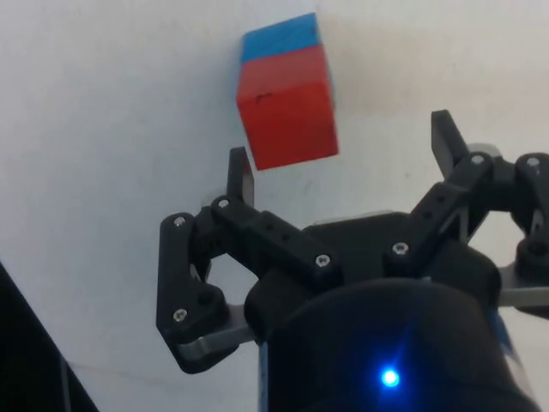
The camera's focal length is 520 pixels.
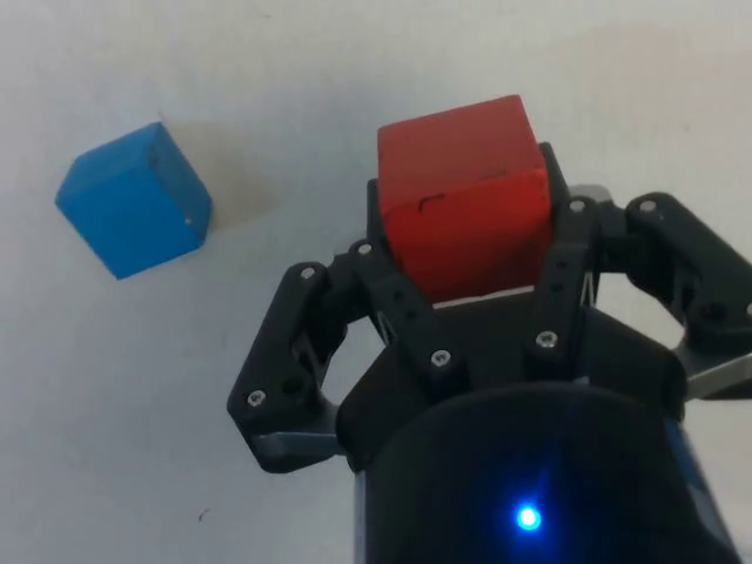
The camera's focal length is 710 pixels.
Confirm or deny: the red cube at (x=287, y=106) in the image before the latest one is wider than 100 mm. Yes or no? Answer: no
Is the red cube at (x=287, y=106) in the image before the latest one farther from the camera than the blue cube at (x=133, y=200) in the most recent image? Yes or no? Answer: no
